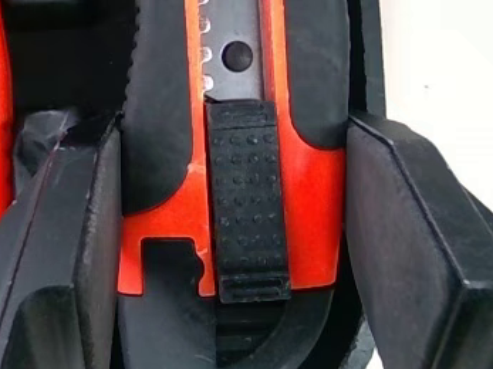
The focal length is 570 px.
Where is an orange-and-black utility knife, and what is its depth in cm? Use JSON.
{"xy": [235, 115], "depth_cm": 9.6}
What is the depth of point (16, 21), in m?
0.112
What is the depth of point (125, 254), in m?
0.095
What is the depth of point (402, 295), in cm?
7.2
